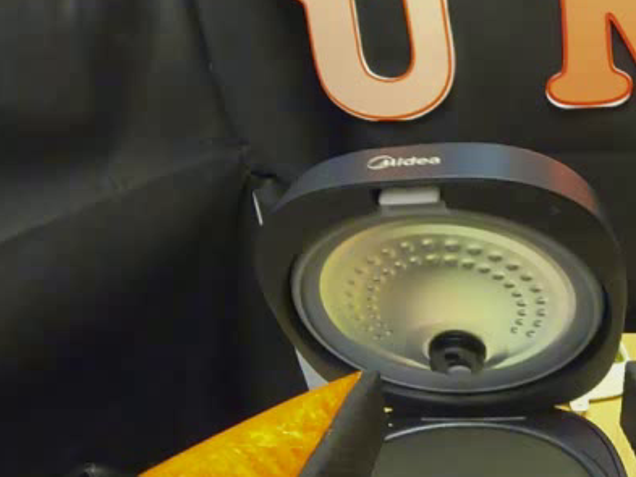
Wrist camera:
(1) Please report the distance between the lens and the point at x=96, y=154.
Solution: 0.782 m
(2) The point at x=303, y=225 and the rice cooker @ x=460, y=476: distance?
Solution: 0.287 m
(3) How far away from the viewer does the rice cooker @ x=460, y=476 sit?
Solution: 0.393 m
(4) what is distance of the point at x=504, y=135 to the camera
Solution: 0.683 m
(5) between the point at x=186, y=320 and the point at x=387, y=384 which is further from camera
Solution: The point at x=186, y=320
(6) i need the depth for the point at x=421, y=384
Solution: 0.382 m
